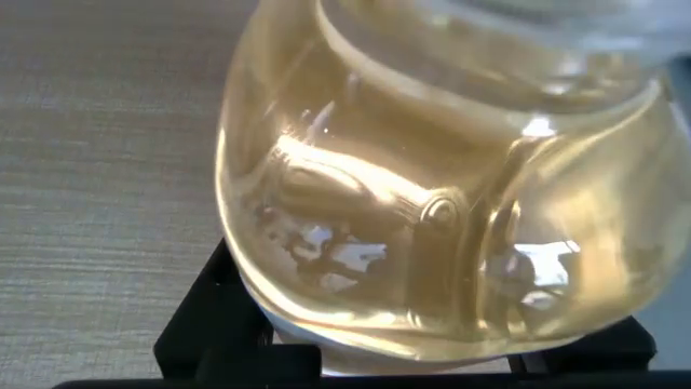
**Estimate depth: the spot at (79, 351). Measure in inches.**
approx. 5.6 inches

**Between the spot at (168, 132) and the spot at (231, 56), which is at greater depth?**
the spot at (231, 56)

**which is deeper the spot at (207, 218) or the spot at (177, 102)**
the spot at (177, 102)

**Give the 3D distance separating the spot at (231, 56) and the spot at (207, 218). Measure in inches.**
approx. 4.5 inches

